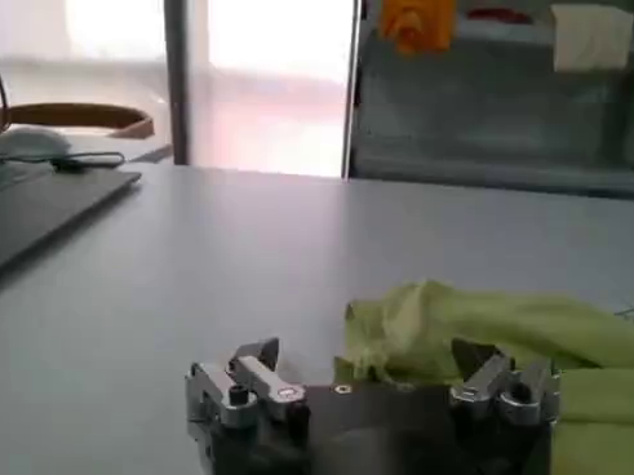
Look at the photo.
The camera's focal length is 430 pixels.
the point at column 141, row 372 or the point at column 17, row 132 farther away: point at column 17, row 132
3D distance between the point at column 17, row 132 and the point at column 329, row 363 (mm): 743
distance from camera to the point at column 115, row 445 (mm): 178
distance camera to the point at column 513, row 124 (mm): 1468
